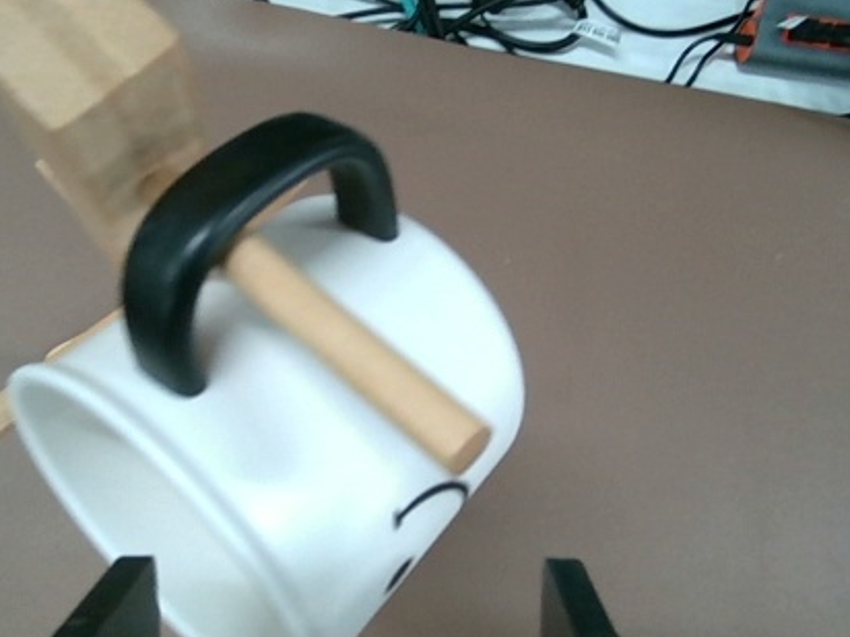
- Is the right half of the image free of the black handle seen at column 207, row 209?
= yes
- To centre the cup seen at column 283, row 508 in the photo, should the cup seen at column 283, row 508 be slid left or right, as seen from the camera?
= right
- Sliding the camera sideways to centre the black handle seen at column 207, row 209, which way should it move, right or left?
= left
